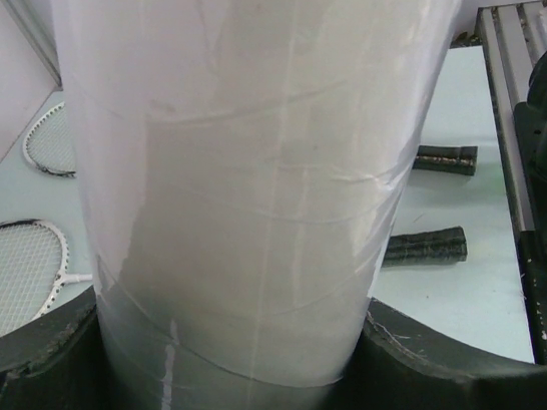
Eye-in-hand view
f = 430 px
the handle near 437,158 lateral displacement (inches; count right as positive): 8.2
gap fingertips the white tube near 248,82 (inches): 4.1
tool tip to the handle near 437,158 along axis (inches): 9.6
